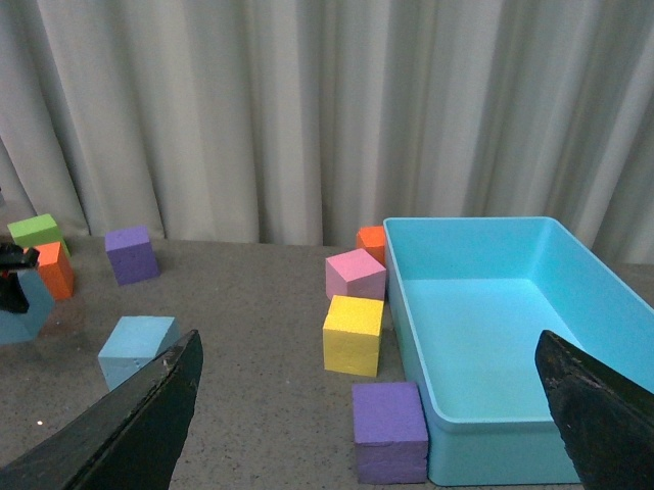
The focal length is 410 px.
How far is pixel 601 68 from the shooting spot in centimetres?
57.0

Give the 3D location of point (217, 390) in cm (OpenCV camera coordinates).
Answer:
(-11.8, 15.1, 43.4)

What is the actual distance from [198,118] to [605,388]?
24.10 inches

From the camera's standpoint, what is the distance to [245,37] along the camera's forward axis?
22.75 inches

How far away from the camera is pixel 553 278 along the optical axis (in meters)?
0.556

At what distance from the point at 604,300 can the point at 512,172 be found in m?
0.284

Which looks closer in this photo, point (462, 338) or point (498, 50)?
point (462, 338)

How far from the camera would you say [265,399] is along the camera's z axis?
1.389 feet

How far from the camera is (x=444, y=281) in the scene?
61.1cm

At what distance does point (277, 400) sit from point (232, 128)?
1.318ft

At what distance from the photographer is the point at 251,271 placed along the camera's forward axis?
25.11 inches

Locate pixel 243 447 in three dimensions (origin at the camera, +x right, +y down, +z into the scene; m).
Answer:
(-0.078, 0.184, 0.377)

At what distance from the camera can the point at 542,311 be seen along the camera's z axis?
0.547 m

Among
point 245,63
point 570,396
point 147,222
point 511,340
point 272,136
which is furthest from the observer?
point 147,222

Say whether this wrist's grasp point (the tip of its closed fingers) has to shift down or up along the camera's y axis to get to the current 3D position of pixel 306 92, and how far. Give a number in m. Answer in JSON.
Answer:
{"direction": "up", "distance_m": 0.250}

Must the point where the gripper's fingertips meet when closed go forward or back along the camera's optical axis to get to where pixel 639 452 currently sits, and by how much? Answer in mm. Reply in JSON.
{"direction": "back", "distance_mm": 30}

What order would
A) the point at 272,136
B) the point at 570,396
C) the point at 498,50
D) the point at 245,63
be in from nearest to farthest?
the point at 570,396
the point at 498,50
the point at 245,63
the point at 272,136

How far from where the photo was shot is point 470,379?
0.444 metres

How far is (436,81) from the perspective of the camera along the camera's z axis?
0.612 meters

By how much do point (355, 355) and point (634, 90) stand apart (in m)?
0.524

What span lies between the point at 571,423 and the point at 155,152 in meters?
0.689

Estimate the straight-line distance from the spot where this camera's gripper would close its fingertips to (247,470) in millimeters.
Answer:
320

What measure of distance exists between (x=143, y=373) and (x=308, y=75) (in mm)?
564

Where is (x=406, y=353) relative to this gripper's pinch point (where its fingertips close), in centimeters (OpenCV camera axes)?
(7.4, 8.6, 32.4)

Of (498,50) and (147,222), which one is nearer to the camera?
(498,50)

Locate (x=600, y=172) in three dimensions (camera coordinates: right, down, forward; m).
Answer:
(0.415, -0.119, 0.614)
